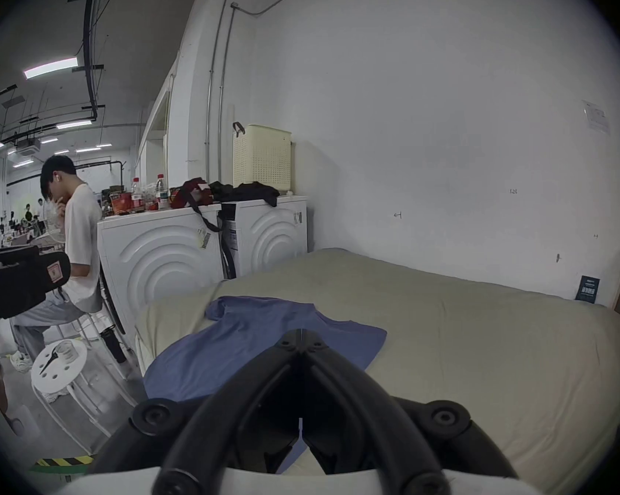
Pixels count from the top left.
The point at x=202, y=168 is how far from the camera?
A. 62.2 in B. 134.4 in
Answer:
A
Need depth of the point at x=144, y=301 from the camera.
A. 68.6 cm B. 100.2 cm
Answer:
A
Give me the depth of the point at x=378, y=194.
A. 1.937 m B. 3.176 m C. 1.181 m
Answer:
C
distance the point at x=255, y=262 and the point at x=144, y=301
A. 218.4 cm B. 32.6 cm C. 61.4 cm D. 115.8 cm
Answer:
C
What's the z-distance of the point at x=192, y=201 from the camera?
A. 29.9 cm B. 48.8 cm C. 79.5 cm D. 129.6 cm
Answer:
C
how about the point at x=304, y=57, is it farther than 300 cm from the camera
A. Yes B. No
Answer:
B
